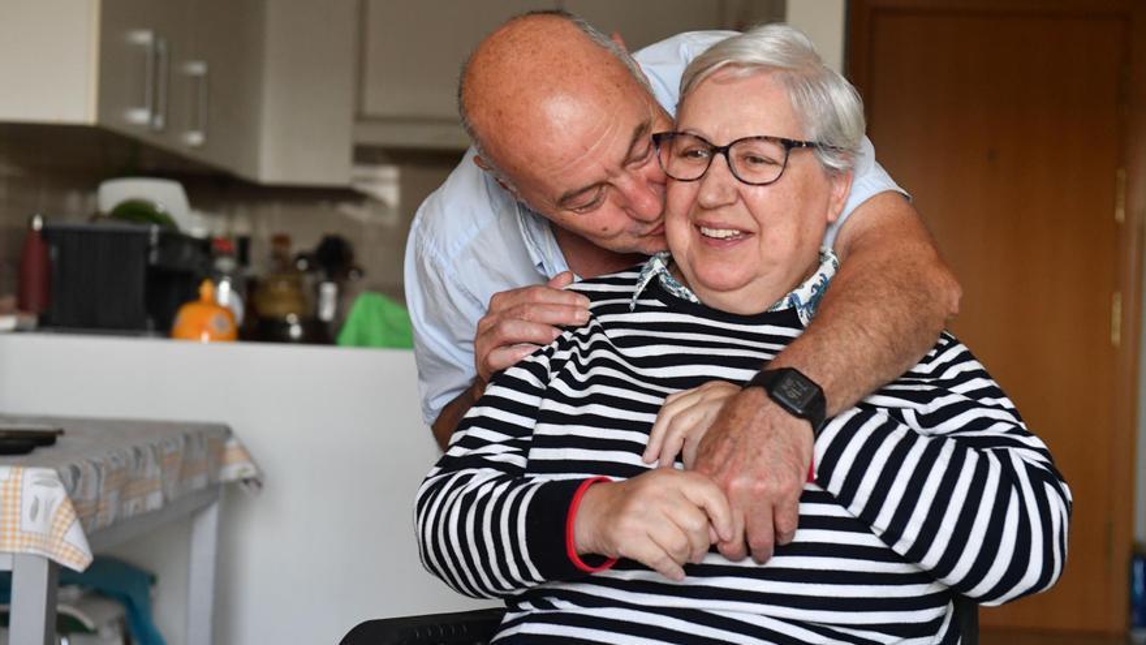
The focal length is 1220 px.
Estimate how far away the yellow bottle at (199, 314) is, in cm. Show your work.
Edges: (172, 324), (238, 324)
Physical size across the line of sight ≈ 15.0 cm
Size in pixels = 238 - 172 = 66 px
Distance = focal length × physical size / size in pixels = 1220 × 15.0 / 66 = 277.3 cm
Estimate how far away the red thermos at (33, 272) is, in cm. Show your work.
Edges: (35, 214), (32, 315)
Physical size across the line of sight ≈ 23.7 cm
Size in pixels = √((35 - 32)² + (315 - 214)²) = 101 px
Distance = focal length × physical size / size in pixels = 1220 × 23.7 / 101 = 286.3 cm
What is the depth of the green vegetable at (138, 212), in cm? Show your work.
Edges: (106, 213), (178, 225)
Physical size across the line of sight ≈ 18.8 cm
Size in pixels = √((178 - 106)² + (225 - 213)²) = 73 px
Distance = focal length × physical size / size in pixels = 1220 × 18.8 / 73 = 314.2 cm
